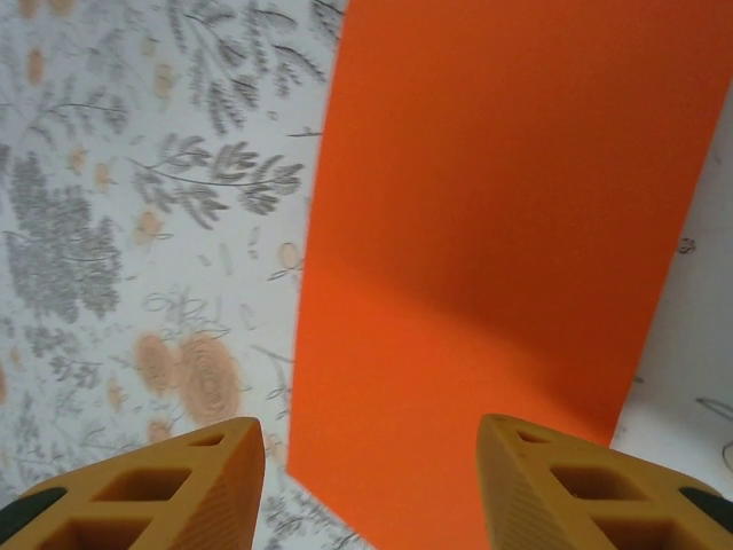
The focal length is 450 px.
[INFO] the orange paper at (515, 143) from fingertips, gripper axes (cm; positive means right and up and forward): [3.5, 5.2, 4.2]
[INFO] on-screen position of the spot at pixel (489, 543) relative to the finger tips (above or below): below
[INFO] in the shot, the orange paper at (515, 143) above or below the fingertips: above
